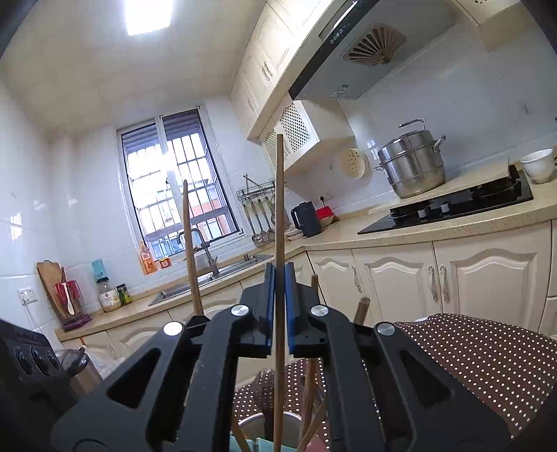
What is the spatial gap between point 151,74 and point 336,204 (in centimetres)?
187.2

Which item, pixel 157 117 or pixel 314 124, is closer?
pixel 314 124

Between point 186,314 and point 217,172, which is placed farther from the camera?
point 217,172

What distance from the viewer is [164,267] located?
1459 mm

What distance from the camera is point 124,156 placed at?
1.532m

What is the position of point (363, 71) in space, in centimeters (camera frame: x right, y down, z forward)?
(44.1, -75.6, 88.0)

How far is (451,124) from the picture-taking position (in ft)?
2.355

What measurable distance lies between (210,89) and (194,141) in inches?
21.02

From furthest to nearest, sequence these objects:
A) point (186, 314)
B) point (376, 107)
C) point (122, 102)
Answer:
1. point (122, 102)
2. point (376, 107)
3. point (186, 314)

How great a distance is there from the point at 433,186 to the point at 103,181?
7.151ft

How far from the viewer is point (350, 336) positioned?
0.064 metres

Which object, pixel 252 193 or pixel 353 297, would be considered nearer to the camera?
pixel 353 297

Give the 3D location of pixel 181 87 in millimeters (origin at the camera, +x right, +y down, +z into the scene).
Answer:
(-865, -1136, 1506)

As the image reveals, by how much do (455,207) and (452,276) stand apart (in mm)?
237

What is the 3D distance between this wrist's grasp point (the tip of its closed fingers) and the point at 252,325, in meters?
0.055

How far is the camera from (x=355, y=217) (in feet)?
4.920

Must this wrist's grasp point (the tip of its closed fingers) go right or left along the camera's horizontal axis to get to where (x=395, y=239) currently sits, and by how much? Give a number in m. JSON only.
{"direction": "right", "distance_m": 0.397}

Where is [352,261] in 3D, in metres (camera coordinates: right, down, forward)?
(0.325, 0.208, 0.907)

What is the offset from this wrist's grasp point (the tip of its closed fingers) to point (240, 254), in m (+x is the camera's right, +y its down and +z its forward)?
(-0.316, 0.275, 1.549)

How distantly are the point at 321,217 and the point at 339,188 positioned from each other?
265 mm

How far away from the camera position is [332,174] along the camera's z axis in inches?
65.33

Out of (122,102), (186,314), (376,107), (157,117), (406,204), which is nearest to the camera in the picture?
(406,204)

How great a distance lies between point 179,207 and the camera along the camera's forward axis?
5.392 ft

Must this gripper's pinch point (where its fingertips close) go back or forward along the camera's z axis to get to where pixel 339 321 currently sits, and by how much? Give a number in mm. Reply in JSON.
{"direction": "back", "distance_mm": 56}

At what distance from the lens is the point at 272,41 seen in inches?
39.68

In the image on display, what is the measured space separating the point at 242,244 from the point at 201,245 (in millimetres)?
375

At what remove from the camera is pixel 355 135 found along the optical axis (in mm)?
1316
